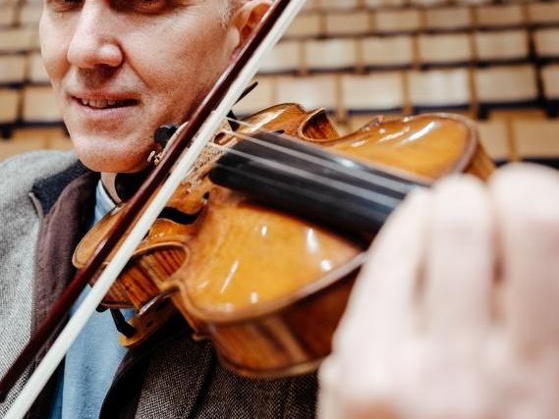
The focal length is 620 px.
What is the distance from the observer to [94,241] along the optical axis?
58cm

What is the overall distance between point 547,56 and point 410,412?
12.7 feet

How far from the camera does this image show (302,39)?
4.05m

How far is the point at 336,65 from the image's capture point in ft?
12.2

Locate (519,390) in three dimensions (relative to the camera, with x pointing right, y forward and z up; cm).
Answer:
(9, 25, -7)

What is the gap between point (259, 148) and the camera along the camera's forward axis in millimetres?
528

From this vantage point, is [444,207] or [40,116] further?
[40,116]

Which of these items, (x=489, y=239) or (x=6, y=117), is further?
(x=6, y=117)

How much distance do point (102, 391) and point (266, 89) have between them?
2.64m

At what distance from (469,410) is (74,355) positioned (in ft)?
1.69

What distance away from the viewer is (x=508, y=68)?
3385mm

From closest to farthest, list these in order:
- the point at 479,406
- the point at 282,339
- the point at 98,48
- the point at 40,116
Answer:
the point at 479,406, the point at 282,339, the point at 98,48, the point at 40,116

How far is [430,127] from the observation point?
18.4 inches

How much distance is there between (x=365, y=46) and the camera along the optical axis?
12.5 ft

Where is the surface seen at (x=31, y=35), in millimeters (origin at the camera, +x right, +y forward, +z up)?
(-1708, 4160, 1199)

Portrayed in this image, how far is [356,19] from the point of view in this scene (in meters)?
4.28

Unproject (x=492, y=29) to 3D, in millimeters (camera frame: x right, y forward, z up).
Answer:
(1369, 4019, 1161)

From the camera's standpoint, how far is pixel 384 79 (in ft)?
10.8

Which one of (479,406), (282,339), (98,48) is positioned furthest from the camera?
(98,48)

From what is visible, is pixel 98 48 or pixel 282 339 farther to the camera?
pixel 98 48

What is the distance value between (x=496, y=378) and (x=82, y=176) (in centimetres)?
61

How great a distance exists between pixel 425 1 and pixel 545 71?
4.93 feet

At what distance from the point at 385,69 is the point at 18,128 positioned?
215 centimetres
